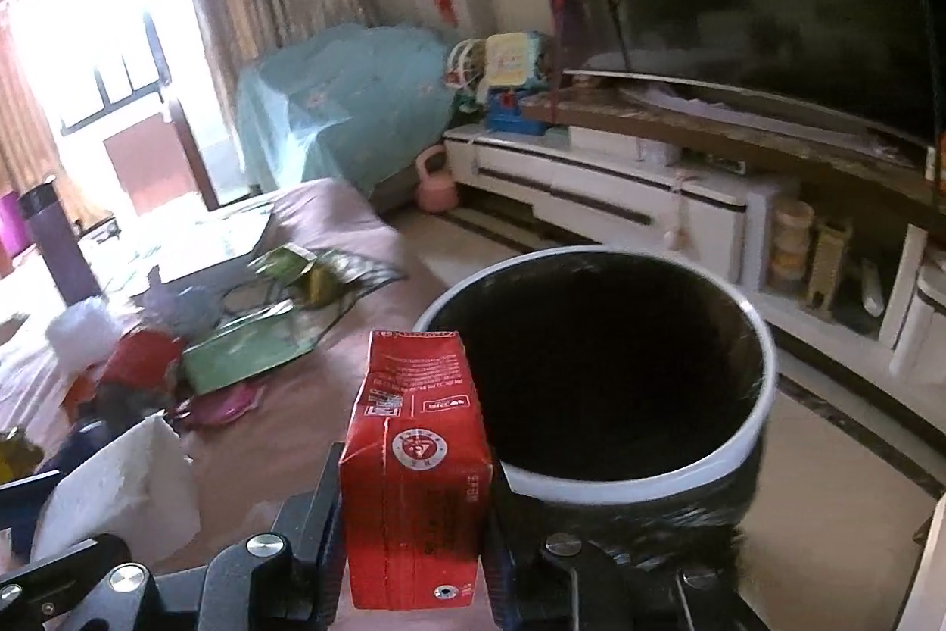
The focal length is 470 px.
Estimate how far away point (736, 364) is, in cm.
22.0
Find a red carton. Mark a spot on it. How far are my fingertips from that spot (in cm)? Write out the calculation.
Where the fingertips would meet: pixel (411, 465), depth ≈ 12.9 cm
Red carton: pixel (418, 460), depth ≈ 9.1 cm
Forward = object depth - fingertip depth = 9.1 - 12.9 = -3.8 cm
Right of the fingertips ≈ 0.1 cm
Down from the fingertips ≈ -1.2 cm
Straight-line distance = √(forward² + right² + down²) = √((-3.8)² + 0.1² + (-1.2)²) = 4.0 cm
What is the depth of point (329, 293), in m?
0.368
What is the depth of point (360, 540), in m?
0.093
